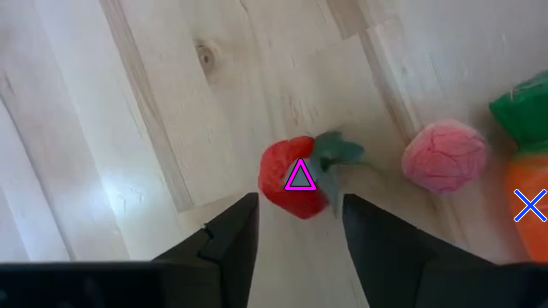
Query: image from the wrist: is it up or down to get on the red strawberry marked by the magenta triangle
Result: Up.
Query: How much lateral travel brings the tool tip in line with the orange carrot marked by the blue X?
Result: 0.070 m to the right.
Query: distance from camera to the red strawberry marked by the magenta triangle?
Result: Around 0.110 m.
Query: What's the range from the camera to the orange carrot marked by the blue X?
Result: Around 0.087 m.
